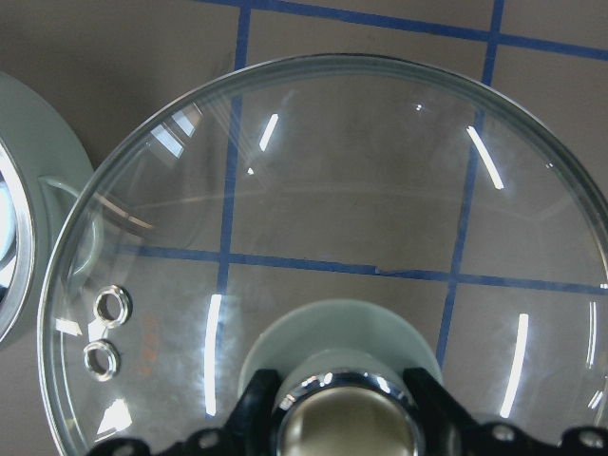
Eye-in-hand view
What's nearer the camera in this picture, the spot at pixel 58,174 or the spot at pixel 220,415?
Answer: the spot at pixel 220,415
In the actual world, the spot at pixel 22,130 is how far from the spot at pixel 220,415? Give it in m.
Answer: 0.232 m
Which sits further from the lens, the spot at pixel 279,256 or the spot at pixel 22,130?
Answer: the spot at pixel 279,256
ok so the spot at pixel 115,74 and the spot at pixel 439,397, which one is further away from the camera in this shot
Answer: the spot at pixel 115,74
